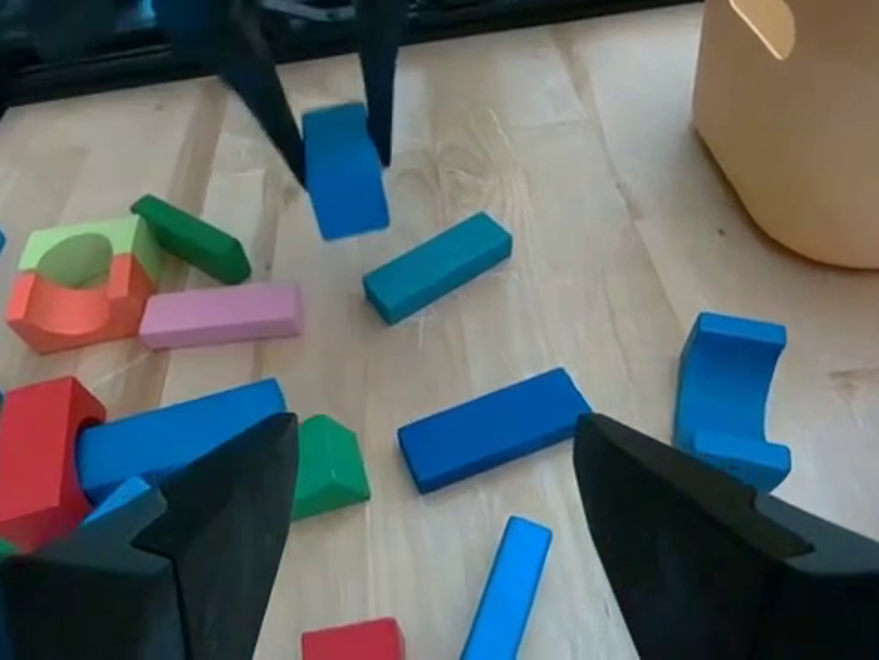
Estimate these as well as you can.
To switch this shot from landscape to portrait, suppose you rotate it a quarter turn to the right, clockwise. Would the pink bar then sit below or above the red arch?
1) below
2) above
1
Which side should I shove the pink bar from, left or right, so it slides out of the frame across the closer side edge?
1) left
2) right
2
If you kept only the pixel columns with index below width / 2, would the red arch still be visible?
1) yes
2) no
1
